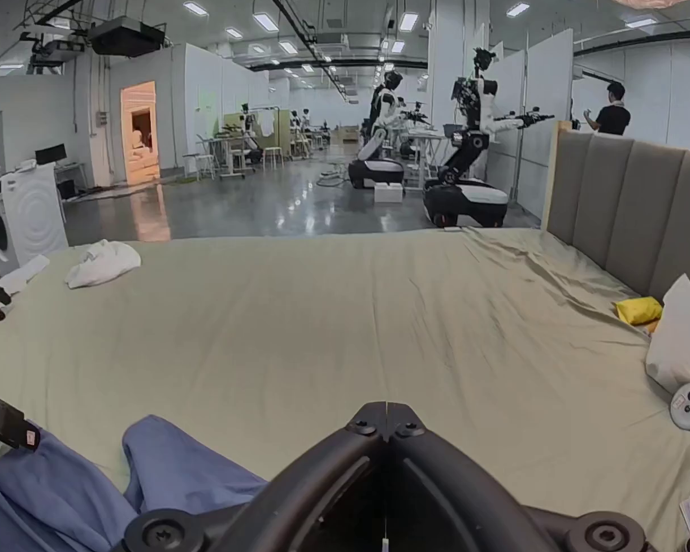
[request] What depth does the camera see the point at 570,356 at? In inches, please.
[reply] 15.7 inches
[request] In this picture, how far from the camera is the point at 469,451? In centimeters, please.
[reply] 29.3 centimeters
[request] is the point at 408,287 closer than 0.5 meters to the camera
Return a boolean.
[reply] false
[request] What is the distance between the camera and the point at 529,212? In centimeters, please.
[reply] 276.4 centimeters
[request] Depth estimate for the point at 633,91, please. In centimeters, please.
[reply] 411.0 centimeters
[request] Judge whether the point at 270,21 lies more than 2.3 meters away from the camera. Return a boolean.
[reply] true
